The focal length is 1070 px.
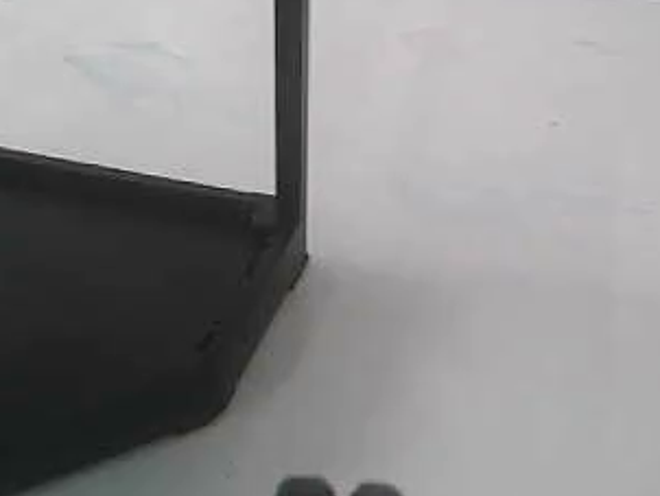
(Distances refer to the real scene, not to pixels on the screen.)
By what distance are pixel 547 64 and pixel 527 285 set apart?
0.191m

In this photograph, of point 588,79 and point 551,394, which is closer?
point 551,394

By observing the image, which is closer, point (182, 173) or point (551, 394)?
point (551, 394)

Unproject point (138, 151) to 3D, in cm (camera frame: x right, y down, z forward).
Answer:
(-8.0, -4.0, 45.2)

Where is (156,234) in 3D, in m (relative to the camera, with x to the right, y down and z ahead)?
(-0.061, -0.005, 0.381)

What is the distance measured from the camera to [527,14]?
0.586 metres

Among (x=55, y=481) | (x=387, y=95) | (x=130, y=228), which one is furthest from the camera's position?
(x=387, y=95)

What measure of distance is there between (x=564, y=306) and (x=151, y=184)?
0.509 ft

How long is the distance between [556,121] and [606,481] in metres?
0.220

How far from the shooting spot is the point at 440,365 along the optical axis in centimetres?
33.6

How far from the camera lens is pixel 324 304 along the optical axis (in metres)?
0.363

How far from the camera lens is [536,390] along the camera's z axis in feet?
1.074

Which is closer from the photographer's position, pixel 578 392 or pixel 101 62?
pixel 578 392

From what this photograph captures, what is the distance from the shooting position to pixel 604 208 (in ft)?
1.365

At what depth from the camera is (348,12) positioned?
1.938 feet

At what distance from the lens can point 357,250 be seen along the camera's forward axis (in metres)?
0.391

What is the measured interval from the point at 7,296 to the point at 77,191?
65 millimetres

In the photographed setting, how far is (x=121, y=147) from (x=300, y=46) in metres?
0.149

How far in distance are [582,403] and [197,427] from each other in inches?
4.52

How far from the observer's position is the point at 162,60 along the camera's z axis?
1.741 ft

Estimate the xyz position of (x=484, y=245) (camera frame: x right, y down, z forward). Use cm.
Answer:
(5.6, -0.1, 39.4)

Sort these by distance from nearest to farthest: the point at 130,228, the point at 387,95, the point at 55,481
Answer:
1. the point at 55,481
2. the point at 130,228
3. the point at 387,95

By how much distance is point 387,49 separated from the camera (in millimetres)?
547
